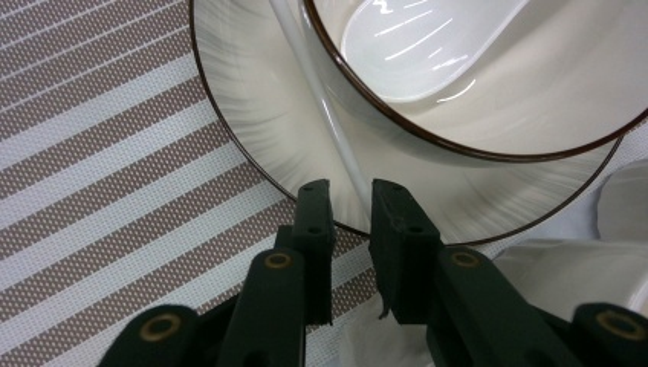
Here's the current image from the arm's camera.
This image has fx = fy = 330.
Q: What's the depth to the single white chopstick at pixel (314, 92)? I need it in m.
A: Roughly 0.145 m
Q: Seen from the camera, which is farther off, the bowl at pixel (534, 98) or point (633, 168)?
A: Point (633, 168)
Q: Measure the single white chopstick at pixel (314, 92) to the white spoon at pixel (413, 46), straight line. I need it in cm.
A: Roughly 4.6 cm
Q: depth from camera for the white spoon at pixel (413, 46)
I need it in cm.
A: Roughly 12.0 cm
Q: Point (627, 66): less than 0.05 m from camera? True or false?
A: False
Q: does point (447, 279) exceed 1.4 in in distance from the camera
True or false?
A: True
